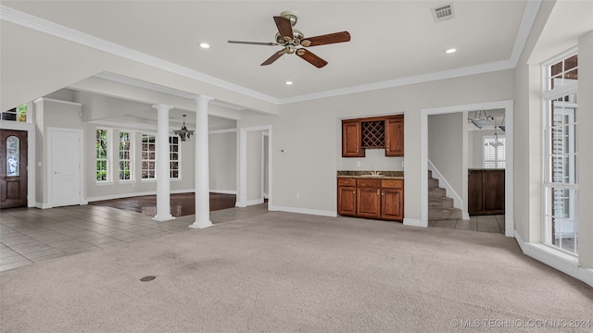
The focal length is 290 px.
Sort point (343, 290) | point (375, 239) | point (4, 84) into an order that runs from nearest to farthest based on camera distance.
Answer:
1. point (343, 290)
2. point (4, 84)
3. point (375, 239)

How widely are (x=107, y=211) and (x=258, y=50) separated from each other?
588 centimetres

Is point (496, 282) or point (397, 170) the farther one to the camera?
point (397, 170)

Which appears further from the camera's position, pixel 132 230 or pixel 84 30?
pixel 132 230

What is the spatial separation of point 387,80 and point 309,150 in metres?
2.31

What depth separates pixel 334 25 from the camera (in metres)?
3.50

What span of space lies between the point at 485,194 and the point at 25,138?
39.1ft

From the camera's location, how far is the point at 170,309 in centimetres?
235

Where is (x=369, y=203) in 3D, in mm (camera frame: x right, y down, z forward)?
(1534, 791, 6160)

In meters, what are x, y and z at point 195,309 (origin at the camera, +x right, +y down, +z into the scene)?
(-0.81, 1.15, 2.34)

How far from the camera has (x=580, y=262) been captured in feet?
9.51

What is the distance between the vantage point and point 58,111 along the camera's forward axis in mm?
8117

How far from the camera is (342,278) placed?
2.96 m

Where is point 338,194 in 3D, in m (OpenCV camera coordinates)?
(0.95, 0.63, 6.56)

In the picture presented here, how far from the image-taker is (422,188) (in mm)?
5512

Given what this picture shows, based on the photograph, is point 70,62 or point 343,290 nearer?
point 343,290

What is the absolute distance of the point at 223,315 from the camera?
224 cm

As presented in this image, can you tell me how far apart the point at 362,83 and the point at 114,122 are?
8223 millimetres

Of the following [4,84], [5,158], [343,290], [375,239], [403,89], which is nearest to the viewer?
[343,290]

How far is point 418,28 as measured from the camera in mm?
3568

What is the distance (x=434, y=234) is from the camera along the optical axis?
4.86 meters

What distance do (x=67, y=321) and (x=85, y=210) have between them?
21.2 ft

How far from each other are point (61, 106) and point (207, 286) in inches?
329
